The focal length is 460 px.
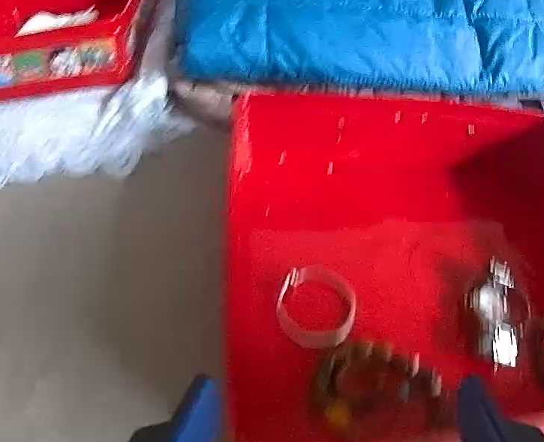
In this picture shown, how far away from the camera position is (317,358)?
248 millimetres

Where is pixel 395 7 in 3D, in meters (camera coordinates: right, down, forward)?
(0.095, -0.179, 0.343)

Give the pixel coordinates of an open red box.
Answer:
(374, 168)

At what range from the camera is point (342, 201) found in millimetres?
332

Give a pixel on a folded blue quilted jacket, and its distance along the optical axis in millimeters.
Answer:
[410,11], 343 millimeters

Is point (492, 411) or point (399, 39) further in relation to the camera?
point (399, 39)

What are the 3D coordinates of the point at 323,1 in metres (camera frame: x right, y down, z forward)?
(0.036, -0.179, 0.343)

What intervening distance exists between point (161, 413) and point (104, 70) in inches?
11.85

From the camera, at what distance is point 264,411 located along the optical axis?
228mm

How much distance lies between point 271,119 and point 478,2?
21.9cm

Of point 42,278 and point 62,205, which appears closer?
point 42,278

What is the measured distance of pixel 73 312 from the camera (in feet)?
0.874

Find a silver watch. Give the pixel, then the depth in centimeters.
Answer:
[497, 314], 25.8 centimeters

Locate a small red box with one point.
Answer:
(42, 28)

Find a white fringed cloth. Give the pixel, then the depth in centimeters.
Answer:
(19, 145), 34.1 centimeters

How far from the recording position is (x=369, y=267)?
293 mm

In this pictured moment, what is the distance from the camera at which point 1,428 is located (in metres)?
0.214

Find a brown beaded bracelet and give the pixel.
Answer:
[374, 383]

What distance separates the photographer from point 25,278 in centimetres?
28.3

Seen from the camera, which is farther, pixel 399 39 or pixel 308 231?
pixel 399 39

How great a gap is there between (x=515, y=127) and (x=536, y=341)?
169 mm

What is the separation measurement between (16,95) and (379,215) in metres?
0.350

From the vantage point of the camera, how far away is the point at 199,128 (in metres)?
0.387
